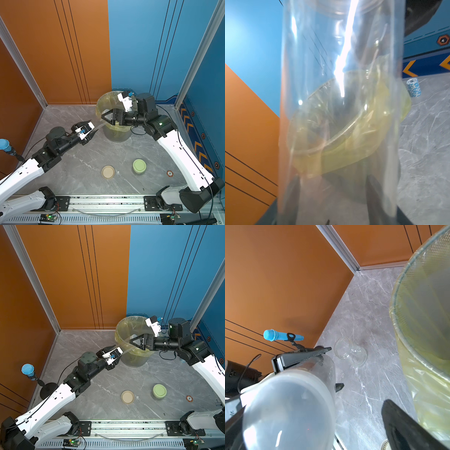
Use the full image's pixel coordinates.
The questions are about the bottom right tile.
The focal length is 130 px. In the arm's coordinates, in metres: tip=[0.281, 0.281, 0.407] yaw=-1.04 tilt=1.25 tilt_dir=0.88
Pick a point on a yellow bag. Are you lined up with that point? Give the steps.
Yellow bag: pixel (436, 400)
Going straight down, the gripper lands at: (321, 406)
Error right in the image: about 0.059 m
Error up in the image: about 0.014 m
Image right, in the arm's axes = (cos(yaw), sin(yaw)) = (cos(-1.04), sin(-1.04)) = (0.506, -0.862)
Image up, in the arm's axes = (-sin(yaw), cos(yaw)) = (0.862, 0.506)
Move = error right * image right + error up * image up = 0.059 * (0.506, -0.862) + 0.014 * (0.862, 0.506) = (0.042, -0.044) m
New position = tip + move = (0.281, 0.281) + (0.042, -0.044) = (0.323, 0.237) m
Distance to move = sqrt(0.042^2 + (-0.044)^2) = 0.061 m
Lined up (within 0.02 m)? 0.061 >= 0.02, so no
